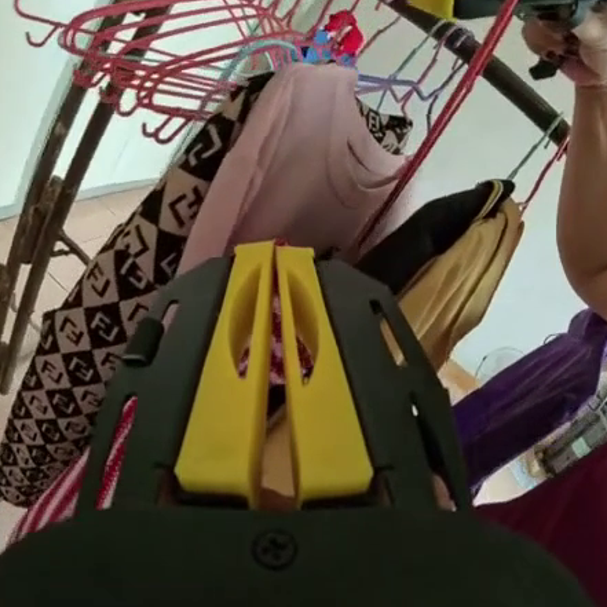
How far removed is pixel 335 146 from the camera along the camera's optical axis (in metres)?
0.45

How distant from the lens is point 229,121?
361 mm

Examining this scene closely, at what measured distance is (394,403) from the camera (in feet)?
0.26

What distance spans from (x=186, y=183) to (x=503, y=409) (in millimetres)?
715

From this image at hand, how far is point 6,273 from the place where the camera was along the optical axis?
101.3 cm

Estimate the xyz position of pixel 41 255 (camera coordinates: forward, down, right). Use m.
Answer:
(0.951, -0.124, -0.754)

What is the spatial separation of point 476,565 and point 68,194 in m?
1.05

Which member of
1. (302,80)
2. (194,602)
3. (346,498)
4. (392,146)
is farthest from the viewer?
(392,146)

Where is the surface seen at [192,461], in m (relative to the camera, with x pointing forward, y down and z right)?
(0.068, 0.030, -0.020)

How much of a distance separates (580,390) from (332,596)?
649mm

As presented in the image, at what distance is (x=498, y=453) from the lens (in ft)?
1.91

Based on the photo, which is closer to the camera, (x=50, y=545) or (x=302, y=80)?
(x=50, y=545)

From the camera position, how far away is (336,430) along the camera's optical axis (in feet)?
0.25

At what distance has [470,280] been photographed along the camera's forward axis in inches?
21.03

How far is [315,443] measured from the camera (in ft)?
0.24

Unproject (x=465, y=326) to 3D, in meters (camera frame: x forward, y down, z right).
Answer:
(0.600, 0.041, 0.264)

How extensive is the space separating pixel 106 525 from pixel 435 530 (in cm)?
5.1

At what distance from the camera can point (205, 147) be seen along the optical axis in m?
0.36

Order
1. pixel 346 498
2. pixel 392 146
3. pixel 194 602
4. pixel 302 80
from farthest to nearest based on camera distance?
pixel 392 146
pixel 302 80
pixel 346 498
pixel 194 602

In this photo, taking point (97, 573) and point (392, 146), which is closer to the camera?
point (97, 573)

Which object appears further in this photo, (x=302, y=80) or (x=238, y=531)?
(x=302, y=80)

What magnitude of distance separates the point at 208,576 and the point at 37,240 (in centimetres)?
118.2

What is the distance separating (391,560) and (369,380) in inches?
1.57
